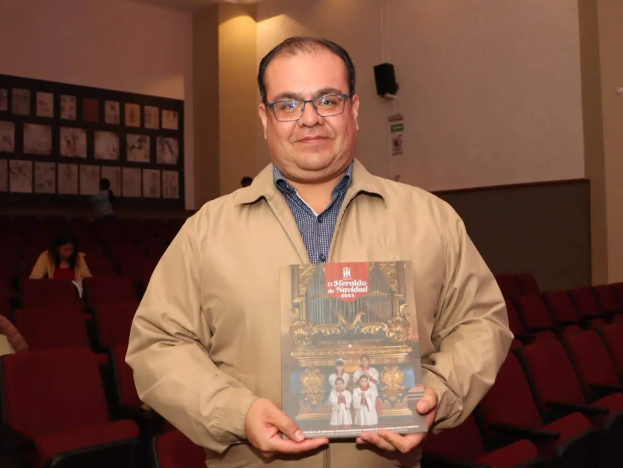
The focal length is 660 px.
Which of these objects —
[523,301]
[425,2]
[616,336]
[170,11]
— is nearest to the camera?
[616,336]

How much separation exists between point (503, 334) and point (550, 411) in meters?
2.08

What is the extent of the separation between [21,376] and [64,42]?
8832 millimetres

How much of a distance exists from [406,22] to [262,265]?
29.0 ft

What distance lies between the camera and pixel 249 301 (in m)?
1.22

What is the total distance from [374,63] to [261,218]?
895 centimetres

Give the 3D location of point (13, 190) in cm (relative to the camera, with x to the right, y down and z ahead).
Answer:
(-447, -65, 996)

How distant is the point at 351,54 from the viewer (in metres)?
10.2

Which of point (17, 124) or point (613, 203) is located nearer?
point (613, 203)

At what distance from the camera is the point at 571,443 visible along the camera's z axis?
251 cm

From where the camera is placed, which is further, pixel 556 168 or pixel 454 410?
pixel 556 168

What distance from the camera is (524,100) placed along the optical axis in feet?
26.3

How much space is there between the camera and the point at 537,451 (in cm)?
245

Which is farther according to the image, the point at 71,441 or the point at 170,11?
the point at 170,11

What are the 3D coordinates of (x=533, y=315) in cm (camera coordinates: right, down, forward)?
(178, 65, 525)

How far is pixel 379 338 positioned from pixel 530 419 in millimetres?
2180

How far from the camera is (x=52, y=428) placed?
2.75m

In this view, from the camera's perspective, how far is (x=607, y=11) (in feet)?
24.0

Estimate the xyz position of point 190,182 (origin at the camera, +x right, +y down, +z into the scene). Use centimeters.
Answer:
(-214, -92, 1172)

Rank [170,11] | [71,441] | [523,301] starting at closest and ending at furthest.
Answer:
[71,441], [523,301], [170,11]

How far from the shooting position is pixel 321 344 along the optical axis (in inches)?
45.0

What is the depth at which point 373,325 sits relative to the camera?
3.78ft

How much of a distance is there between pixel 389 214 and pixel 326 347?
1.02 feet
